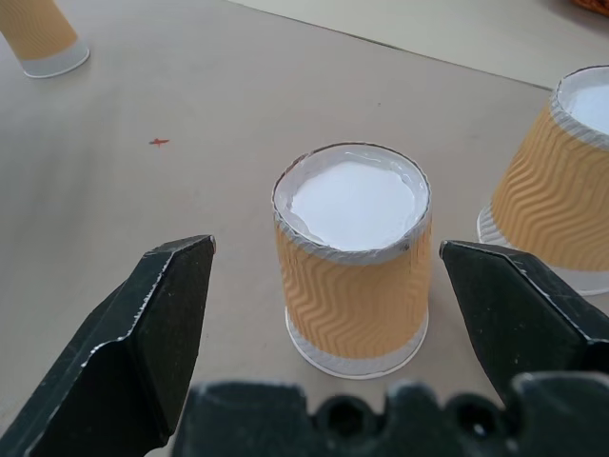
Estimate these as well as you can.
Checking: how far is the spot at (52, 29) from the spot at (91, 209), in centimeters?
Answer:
25 cm
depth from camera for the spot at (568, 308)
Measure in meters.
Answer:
0.06 m
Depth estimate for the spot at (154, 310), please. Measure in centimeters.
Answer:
6 cm
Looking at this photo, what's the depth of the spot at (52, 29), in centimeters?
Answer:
39 cm
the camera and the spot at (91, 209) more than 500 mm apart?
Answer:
no
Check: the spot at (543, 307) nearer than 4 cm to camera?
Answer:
no
